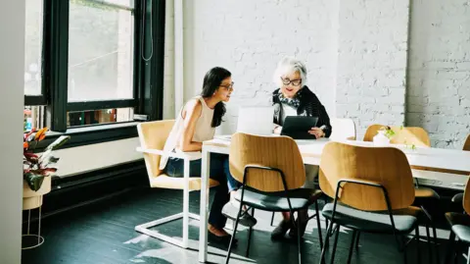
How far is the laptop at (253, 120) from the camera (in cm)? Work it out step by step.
Edge pixels: (236, 126), (274, 126)
Physical span ≈ 24.3 cm
Apparent span = 274 − 236 = 38 px
Focal length ≈ 480 px
Distance = focal length × physical span ÷ apparent span = 480 × 24.3 ÷ 38 = 306.9 cm
